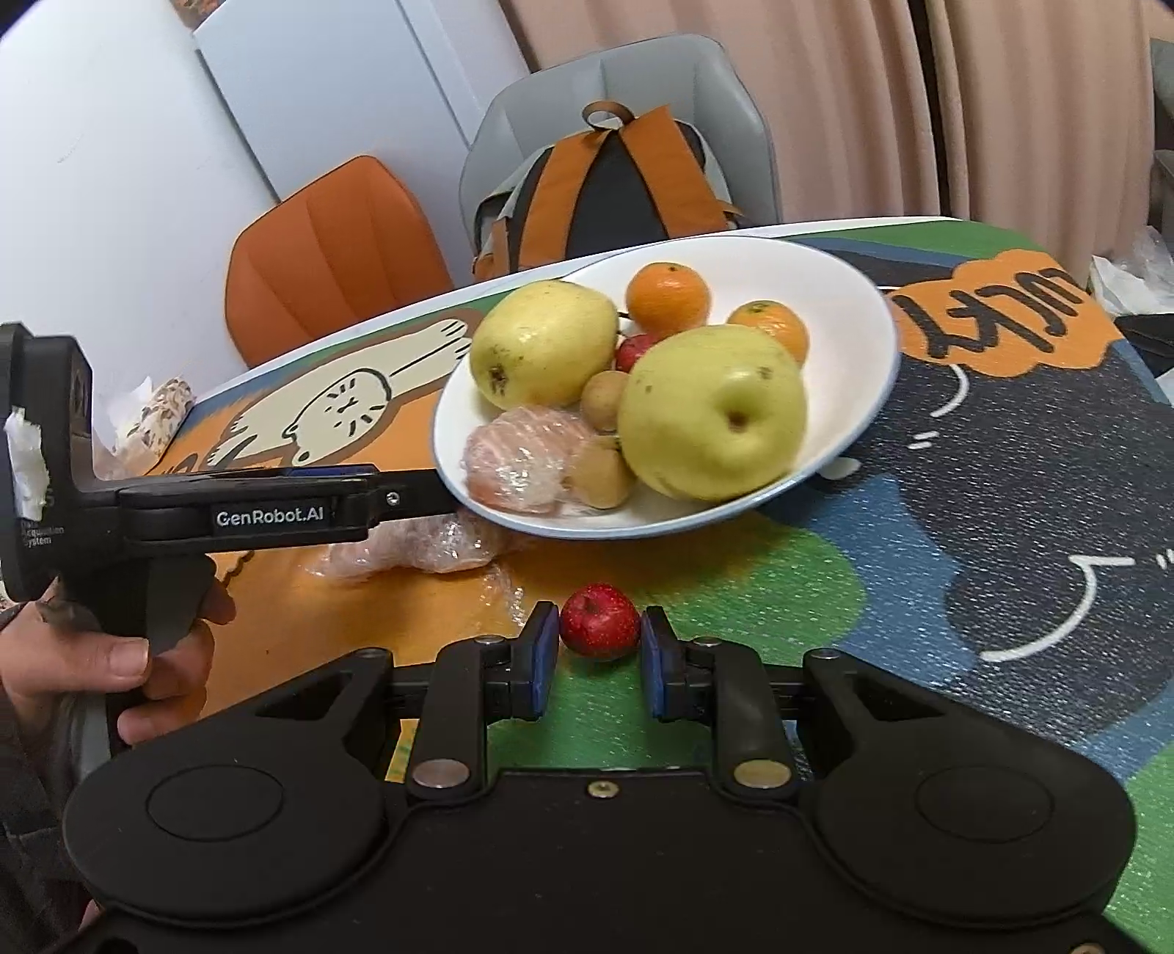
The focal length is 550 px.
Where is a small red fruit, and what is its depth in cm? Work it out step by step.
Position in the image: (596, 621)
Edges: (599, 583), (599, 659)
Span in the image = 659 − 583 = 76 px
Actual span ≈ 2.1 cm
Distance from the camera = focal length × actual span ÷ span in the image = 550 × 2.1 ÷ 76 = 15.2 cm
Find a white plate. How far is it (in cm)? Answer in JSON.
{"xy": [850, 372], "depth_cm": 20.0}
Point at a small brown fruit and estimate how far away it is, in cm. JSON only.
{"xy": [605, 389], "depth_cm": 23.6}
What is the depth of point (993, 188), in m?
1.040
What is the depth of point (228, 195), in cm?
86.8
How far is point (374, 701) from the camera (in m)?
0.077
